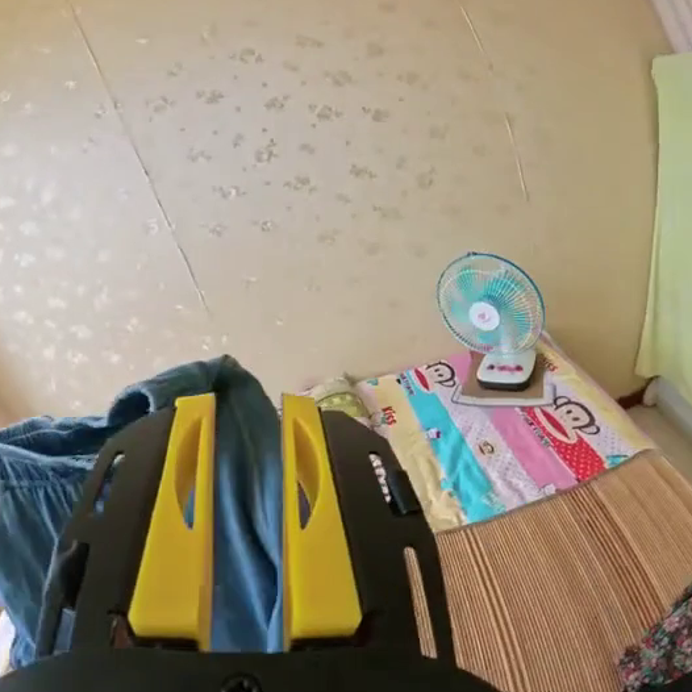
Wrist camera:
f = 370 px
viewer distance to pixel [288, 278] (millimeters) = 1316
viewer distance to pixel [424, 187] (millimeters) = 1242
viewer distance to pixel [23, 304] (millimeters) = 1181
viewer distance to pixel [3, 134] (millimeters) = 910
